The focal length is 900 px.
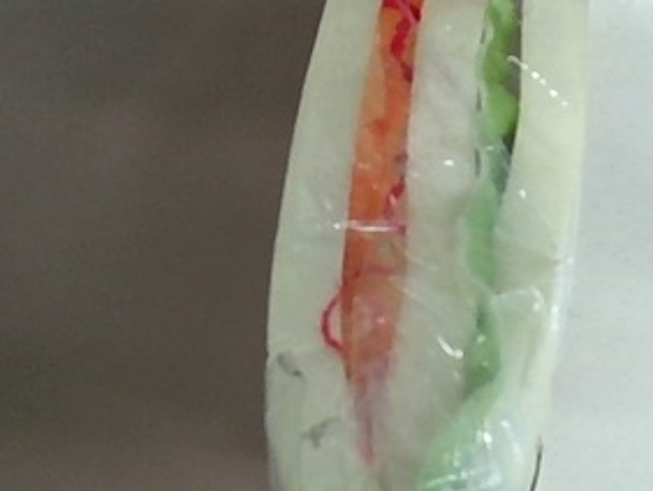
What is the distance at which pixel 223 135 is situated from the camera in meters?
0.25

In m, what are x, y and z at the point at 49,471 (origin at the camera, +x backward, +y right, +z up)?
(-0.299, -0.084, -0.070)

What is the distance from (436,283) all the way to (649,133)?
0.429ft

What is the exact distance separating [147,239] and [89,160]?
26 mm

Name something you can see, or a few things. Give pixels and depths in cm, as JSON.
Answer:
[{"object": "sandwich", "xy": [422, 299], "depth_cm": 12.7}]

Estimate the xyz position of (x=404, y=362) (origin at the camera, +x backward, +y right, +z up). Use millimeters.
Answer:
(-124, 11, -16)

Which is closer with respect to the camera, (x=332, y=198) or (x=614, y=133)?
(x=332, y=198)

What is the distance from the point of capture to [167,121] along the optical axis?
25.5 cm

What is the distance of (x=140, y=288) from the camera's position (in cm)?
27.3

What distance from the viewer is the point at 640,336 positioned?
0.25 meters

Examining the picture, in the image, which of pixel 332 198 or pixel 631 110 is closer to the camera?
pixel 332 198

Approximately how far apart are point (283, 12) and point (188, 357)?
0.346 feet

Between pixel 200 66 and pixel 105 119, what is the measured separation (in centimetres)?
3.1

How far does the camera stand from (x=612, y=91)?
0.752 feet

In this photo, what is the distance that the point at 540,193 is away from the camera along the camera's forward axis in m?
0.13

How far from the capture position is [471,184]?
5.18 inches

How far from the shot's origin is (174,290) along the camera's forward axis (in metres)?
0.27

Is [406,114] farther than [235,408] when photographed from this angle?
No
